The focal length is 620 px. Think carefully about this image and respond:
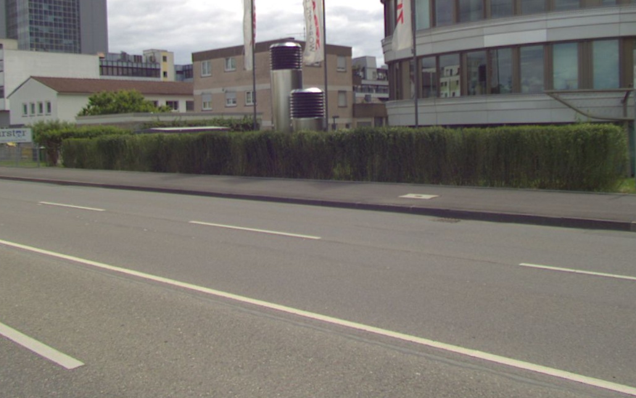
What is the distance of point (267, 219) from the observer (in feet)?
37.0

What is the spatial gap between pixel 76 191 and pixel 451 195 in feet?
37.7

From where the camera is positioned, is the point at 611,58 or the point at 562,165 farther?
the point at 611,58

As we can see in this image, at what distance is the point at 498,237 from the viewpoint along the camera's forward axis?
30.0 feet

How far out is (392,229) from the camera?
10040 millimetres

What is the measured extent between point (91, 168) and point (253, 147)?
10445 mm

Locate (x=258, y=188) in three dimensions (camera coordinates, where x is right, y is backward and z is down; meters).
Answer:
(-1.59, -16.20, -0.27)

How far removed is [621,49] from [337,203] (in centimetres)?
1968

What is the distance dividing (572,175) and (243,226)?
762 centimetres

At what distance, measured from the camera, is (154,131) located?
28.0m

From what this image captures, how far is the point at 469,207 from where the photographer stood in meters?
11.7

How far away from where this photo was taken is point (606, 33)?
87.0ft

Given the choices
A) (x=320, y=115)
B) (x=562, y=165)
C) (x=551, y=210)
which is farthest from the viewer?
(x=320, y=115)

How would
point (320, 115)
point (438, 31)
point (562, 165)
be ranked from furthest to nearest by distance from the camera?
1. point (438, 31)
2. point (320, 115)
3. point (562, 165)

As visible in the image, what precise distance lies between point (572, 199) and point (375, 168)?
622cm

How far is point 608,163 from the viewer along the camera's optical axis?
13244mm

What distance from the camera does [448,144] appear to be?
15487 mm

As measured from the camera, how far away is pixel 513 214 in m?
10.8

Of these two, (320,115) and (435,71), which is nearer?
(320,115)

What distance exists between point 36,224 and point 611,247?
9.18m

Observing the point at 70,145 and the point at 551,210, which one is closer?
the point at 551,210

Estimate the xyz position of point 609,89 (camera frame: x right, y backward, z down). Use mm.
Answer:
(11767, -25444, -4367)

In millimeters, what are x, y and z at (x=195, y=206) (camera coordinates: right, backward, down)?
(-2766, -13835, 157)
